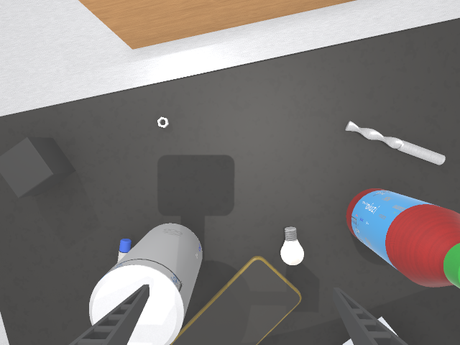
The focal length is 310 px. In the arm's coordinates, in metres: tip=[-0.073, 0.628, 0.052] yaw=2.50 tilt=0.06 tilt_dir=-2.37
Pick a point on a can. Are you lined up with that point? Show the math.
Can: at (166, 277)
Going straight down, the gripper lands at: (239, 225)
Gap right in the image ≈ -0.051 m
Gap up in the image ≈ -0.006 m
Image right, in the arm's axes = (cos(yaw), sin(yaw)) = (cos(2.50), sin(2.50)) = (-0.801, 0.598)
Image up, in the arm's axes = (-sin(yaw), cos(yaw)) = (-0.598, -0.801)
Move = gap right × image right + gap up × image up = -0.051 × (-0.801, 0.598) + (-0.006) × (-0.598, -0.801) = (0.044, -0.026) m
New position = tip + move = (-0.073, 0.628) + (0.044, -0.026) = (-0.029, 0.602) m
Length of the move = √(0.044² + (-0.026)²) = 0.051 m
Lined up (within 0.02 m)? 0.051 ≥ 0.02, so no
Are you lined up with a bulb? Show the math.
Bulb: at (292, 248)
Going straight down, the gripper lands at: (239, 225)
Gap right in the image ≈ 0.052 m
Gap up in the image ≈ -0.017 m
Image right, in the arm's axes = (cos(yaw), sin(yaw)) = (cos(2.50), sin(2.50)) = (-0.801, 0.598)
Image up, in the arm's axes = (-sin(yaw), cos(yaw)) = (-0.598, -0.801)
Move = gap right × image right + gap up × image up = 0.052 × (-0.801, 0.598) + (-0.017) × (-0.598, -0.801) = (-0.031, 0.045) m
New position = tip + move = (-0.073, 0.628) + (-0.031, 0.045) = (-0.104, 0.673) m
Length of the move = √((-0.031)² + 0.045²) = 0.055 m
Lined up (within 0.02 m)? 0.055 ≥ 0.02, so no
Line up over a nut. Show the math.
Nut: at (159, 122)
Going straight down, the gripper lands at: (239, 225)
Gap right in the image ≈ -0.082 m
Gap up in the image ≈ 0.106 m
Image right, in the arm's axes = (cos(yaw), sin(yaw)) = (cos(2.50), sin(2.50)) = (-0.801, 0.598)
Image up, in the arm's axes = (-sin(yaw), cos(yaw)) = (-0.598, -0.801)
Move = gap right × image right + gap up × image up = -0.082 × (-0.801, 0.598) + 0.106 × (-0.598, -0.801) = (0.002, -0.134) m
New position = tip + move = (-0.073, 0.628) + (0.002, -0.134) = (-0.071, 0.494) m
Length of the move = √(0.002² + (-0.134)²) = 0.134 m
Lined up before moving (within 0.02 m)? 0.134 ≥ 0.02, so no
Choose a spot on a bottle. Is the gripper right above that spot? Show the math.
Bottle: at (409, 235)
Going straight down, the gripper lands at: (239, 225)
Gap right in the image ≈ 0.117 m
Gap up in the image ≈ 0.022 m (as if seen from straight overhead; perspective puts the point's pixel below the landing spot)
Image right, in the arm's axes = (cos(yaw), sin(yaw)) = (cos(2.50), sin(2.50)) = (-0.801, 0.598)
Image up, in the arm's axes = (-sin(yaw), cos(yaw)) = (-0.598, -0.801)
Move = gap right × image right + gap up × image up = 0.117 × (-0.801, 0.598) + 0.022 × (-0.598, -0.801) = (-0.107, 0.052) m
New position = tip + move = (-0.073, 0.628) + (-0.107, 0.052) = (-0.180, 0.680) m
Length of the move = √((-0.107)² + 0.052²) = 0.119 m
Lined up (within 0.02 m)? 0.119 ≥ 0.02, so no
